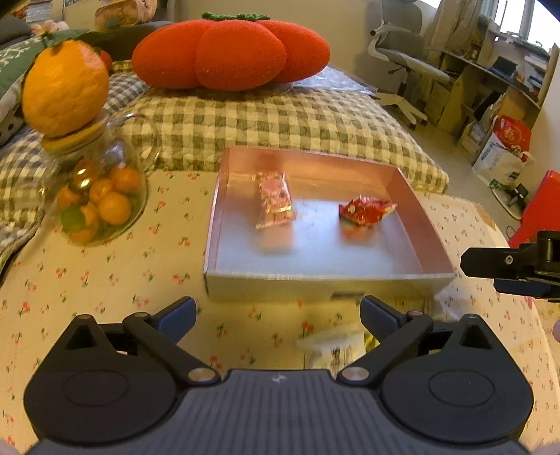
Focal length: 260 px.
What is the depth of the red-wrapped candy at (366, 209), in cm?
28.5
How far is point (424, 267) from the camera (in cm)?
25.1
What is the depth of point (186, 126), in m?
0.287
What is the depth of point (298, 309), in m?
0.210
